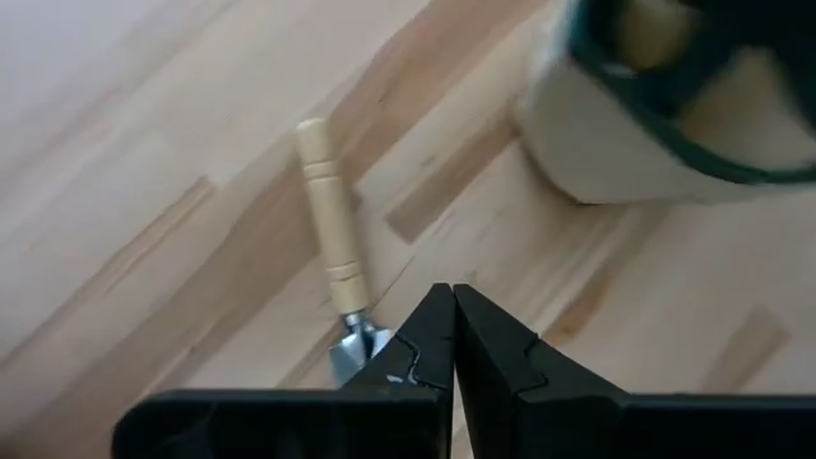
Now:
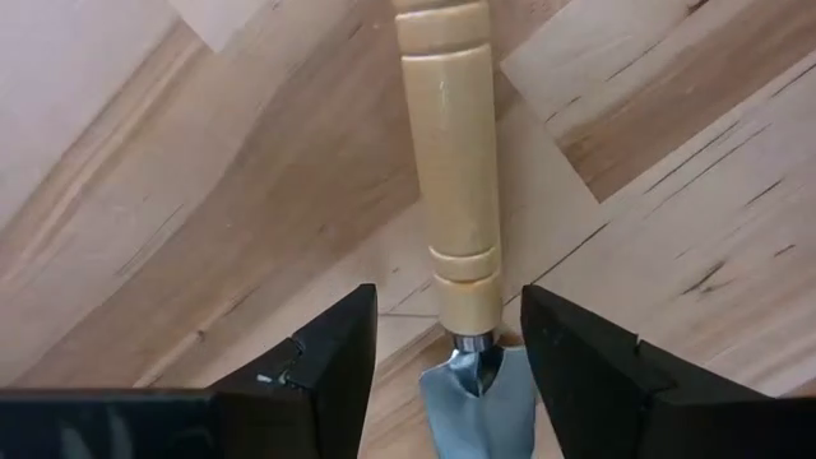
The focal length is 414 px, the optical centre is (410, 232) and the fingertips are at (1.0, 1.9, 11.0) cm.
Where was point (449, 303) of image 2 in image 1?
[338, 295]
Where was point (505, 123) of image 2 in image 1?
[355, 215]
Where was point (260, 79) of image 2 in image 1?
[238, 203]
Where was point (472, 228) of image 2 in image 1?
[345, 250]
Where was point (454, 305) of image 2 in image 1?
[341, 295]
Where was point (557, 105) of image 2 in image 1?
[381, 201]
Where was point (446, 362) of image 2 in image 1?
[344, 340]
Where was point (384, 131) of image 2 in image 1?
[297, 224]
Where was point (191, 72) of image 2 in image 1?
[203, 202]
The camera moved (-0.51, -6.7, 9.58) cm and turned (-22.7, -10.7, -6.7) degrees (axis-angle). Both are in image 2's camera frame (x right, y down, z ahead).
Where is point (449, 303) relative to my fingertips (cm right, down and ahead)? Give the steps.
Same point in image 1: (338, 295)
Lens distortion: small
Without the rotation = (338, 295) rotated by (22.7, 10.7, 6.7) degrees = (419, 124)
Shift in y = 124 - 303 = -179 px
Pixels from centre = 124 - 232 = -108 px
Depth = (focal length * move down - pixels from centre * move ahead) / shift = (414 * (-6.7) - (-108) * 9.58) / (-179) = (-2773.8 - (-1034.64)) / (-179) = -1739.16 / (-179) = 9.7 cm
Right of the camera = (x - centre x) * depth / focal length = (449 - 410) * 9.7 / 414 = 0.9 cm
Down from the camera = (y - centre y) * depth / focal length = (303 - 232) * 9.7 / 414 = 1.7 cm
From the fingertips = (right, down, depth) - fingertips = (0.9, 1.7, 9.7) - (1.0, 1.9, 11.0) = (-0.1, -0.2, -1.3) cm
Would closing now pinch that exact spot? yes
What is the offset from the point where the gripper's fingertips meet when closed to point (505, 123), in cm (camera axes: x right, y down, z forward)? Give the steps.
Same point in image 1: (355, 215)
Lens distortion: small
Without the rotation = (355, 215) rotated by (22.7, 10.7, 6.7) degrees = (445, 37)
Shift in y = 37 - 123 = -86 px
Pixels from centre = 37 - 232 = -195 px
Depth = (focal length * move down - pixels from centre * move ahead) / shift = (414 * (-6.7) - (-195) * 9.58) / (-86) = (-2773.8 - (-1868.1)) / (-86) = -905.7 / (-86) = 10.5 cm
Right of the camera = (x - centre x) * depth / focal length = (505 - 410) * 10.5 / 414 = 2.4 cm
Down from the camera = (y - centre y) * depth / focal length = (123 - 232) * 10.5 / 414 = -2.8 cm
From the fingertips = (right, down, depth) - fingertips = (2.4, -2.8, 10.5) - (1.0, 1.9, 11.0) = (1.4, -4.7, -0.5) cm
Would closing now pinch that exact spot? no
